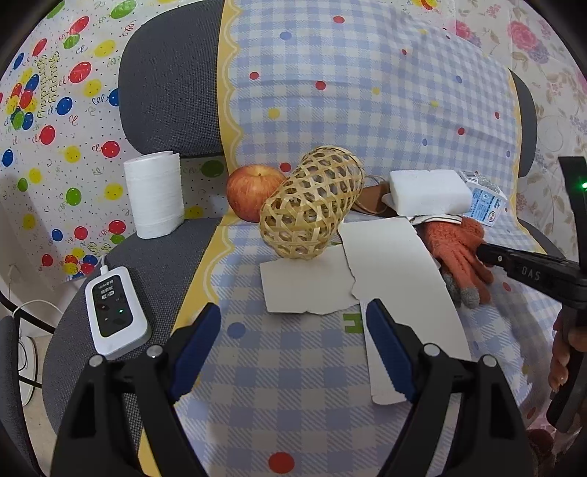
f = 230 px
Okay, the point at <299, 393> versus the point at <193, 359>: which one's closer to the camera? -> Looking at the point at <299, 393> and the point at <193, 359>, what sits nearer the lens is the point at <193, 359>.
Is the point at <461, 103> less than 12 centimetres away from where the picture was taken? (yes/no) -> no
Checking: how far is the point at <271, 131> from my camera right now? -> The point at <271, 131> has a depth from the camera of 26 centimetres.
